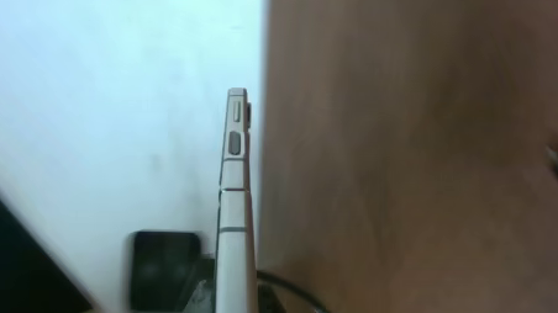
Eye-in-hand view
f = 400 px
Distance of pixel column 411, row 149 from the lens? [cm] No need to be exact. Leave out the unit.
36
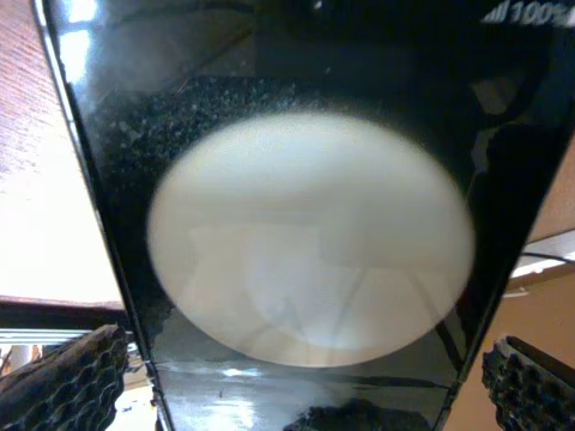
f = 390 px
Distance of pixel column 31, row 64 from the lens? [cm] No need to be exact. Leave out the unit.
13
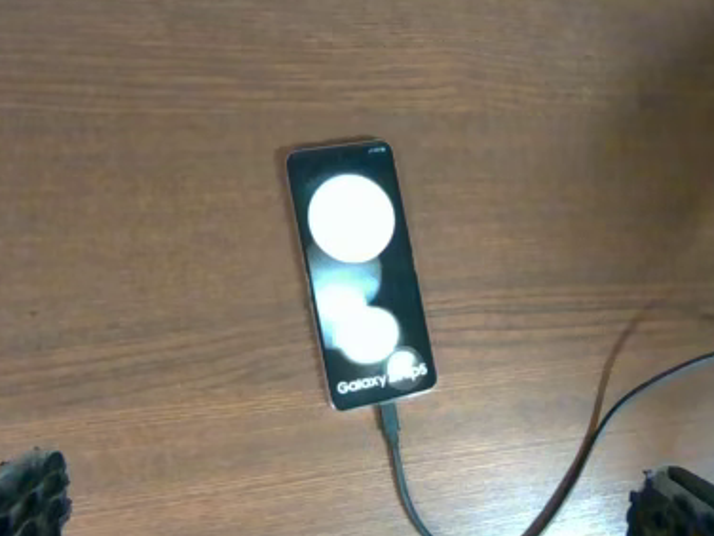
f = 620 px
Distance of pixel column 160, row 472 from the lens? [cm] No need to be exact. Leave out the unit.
36
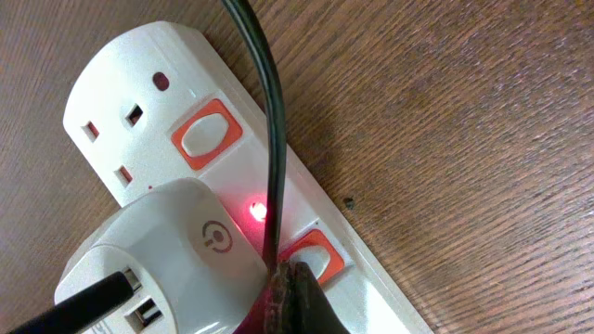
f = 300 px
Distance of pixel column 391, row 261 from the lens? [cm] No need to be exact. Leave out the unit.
12
